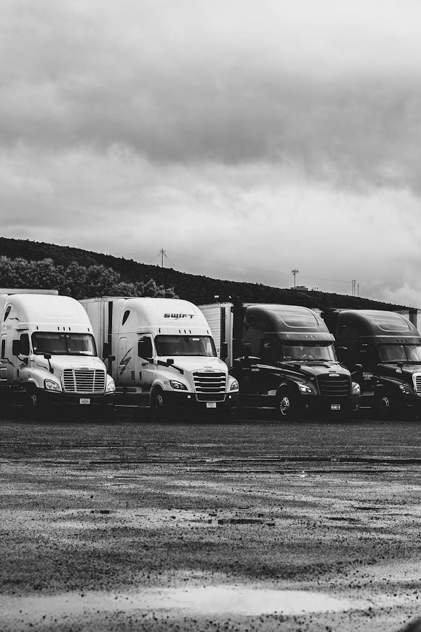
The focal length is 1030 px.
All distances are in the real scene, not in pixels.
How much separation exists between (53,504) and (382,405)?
26075 mm

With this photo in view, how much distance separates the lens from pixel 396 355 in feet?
116

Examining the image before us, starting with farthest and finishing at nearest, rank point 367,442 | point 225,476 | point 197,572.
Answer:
point 367,442 > point 225,476 > point 197,572

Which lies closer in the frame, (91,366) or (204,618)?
(204,618)

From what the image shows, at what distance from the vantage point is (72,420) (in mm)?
31430

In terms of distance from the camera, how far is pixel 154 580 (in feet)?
20.7

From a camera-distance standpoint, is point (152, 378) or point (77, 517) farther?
point (152, 378)

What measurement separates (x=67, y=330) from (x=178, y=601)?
26494 millimetres

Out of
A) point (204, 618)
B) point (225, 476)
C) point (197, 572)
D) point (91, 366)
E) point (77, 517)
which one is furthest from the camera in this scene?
point (91, 366)

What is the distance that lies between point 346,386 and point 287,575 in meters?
26.3

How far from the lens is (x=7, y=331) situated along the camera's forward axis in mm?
32214

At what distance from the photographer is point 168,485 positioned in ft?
39.6

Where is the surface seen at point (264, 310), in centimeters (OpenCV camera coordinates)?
(177, -17, 3397)

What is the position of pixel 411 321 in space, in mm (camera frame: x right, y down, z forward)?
(7480, 222, 38408)

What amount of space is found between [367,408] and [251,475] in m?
23.8

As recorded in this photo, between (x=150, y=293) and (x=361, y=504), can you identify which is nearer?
(x=361, y=504)

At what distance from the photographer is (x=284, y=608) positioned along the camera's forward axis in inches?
220

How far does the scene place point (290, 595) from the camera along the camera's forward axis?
5953mm

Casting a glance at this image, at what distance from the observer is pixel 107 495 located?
10.9m

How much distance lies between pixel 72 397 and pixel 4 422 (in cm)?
289

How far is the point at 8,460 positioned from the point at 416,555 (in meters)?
9.42

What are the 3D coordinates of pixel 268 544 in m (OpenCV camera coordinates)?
(0.43, 1.72, 7.78)

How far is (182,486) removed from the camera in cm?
1201
